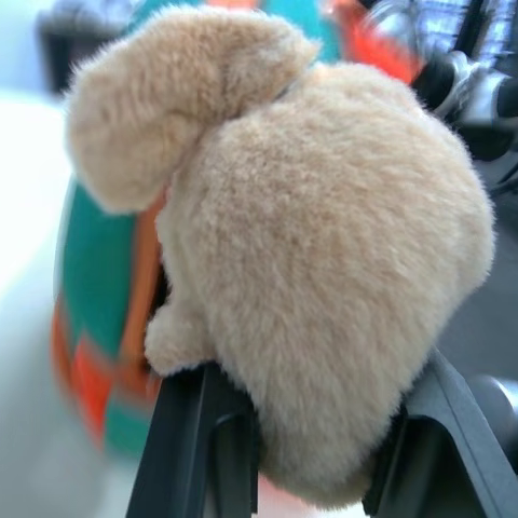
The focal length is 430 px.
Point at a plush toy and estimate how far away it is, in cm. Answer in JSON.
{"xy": [325, 218], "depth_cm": 6.0}
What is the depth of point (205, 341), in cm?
6.7
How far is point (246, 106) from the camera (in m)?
0.071
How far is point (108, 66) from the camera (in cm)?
6.9
